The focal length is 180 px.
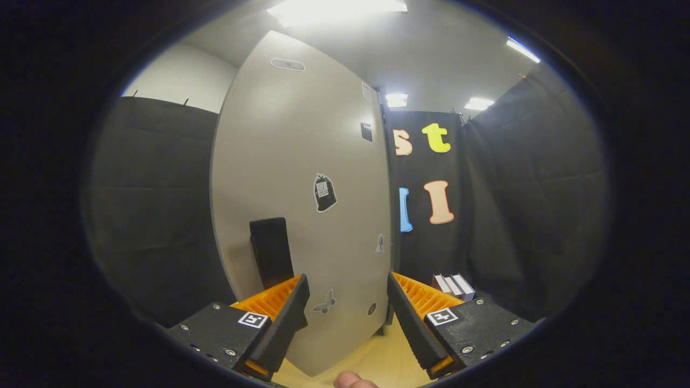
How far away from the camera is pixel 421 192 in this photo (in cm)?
101.0

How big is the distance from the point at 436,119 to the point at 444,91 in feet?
5.262

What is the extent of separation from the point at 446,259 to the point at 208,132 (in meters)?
1.865

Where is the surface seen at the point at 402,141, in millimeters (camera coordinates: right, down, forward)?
(349, -453, 1084)

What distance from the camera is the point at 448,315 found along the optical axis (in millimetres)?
62

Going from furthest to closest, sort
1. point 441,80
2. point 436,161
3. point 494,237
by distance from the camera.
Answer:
1. point 441,80
2. point 436,161
3. point 494,237

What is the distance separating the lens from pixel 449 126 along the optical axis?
1011 millimetres

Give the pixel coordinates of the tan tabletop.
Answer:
(377, 358)

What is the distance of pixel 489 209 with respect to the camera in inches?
31.35

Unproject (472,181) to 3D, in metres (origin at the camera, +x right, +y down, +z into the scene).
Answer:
(0.759, -0.137, 0.903)

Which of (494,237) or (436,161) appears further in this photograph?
(436,161)

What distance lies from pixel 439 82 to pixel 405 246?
244.7 cm

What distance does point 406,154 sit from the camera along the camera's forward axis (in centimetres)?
106.5

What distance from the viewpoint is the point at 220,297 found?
756 millimetres

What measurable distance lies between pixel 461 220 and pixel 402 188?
43.8 cm

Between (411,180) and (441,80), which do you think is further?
(441,80)

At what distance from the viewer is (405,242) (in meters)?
0.993

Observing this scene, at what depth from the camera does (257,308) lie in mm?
81
